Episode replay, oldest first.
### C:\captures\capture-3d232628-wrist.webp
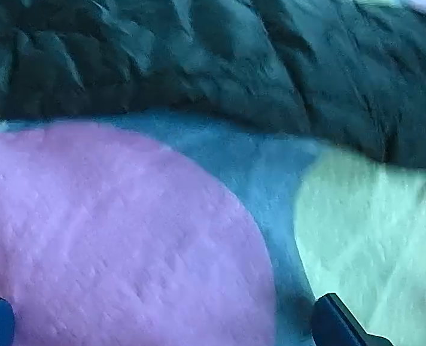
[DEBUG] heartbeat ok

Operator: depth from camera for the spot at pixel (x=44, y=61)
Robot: 14.0 centimeters
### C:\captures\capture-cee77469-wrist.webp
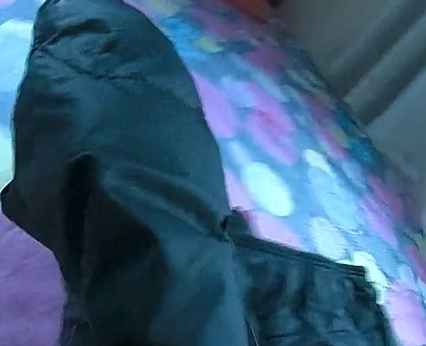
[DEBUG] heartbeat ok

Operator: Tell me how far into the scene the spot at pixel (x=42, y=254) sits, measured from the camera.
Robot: 26.1 centimeters
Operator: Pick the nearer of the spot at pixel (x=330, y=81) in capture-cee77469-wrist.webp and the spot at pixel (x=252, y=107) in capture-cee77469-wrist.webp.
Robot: The spot at pixel (x=252, y=107) in capture-cee77469-wrist.webp
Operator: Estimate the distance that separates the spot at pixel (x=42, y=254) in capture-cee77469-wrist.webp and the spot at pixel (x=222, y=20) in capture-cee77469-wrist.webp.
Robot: 94.4 centimeters
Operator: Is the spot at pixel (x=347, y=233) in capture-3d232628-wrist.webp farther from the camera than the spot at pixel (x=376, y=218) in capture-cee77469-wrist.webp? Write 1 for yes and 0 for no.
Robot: 0
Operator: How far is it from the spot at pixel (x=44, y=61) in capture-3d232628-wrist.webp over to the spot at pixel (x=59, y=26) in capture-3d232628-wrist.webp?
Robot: 2.5 centimeters
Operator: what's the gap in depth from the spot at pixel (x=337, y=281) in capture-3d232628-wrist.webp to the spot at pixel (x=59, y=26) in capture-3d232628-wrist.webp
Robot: 3.7 centimeters
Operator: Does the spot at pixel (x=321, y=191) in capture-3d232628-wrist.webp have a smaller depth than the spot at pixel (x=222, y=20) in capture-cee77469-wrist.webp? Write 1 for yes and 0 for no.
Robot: 1
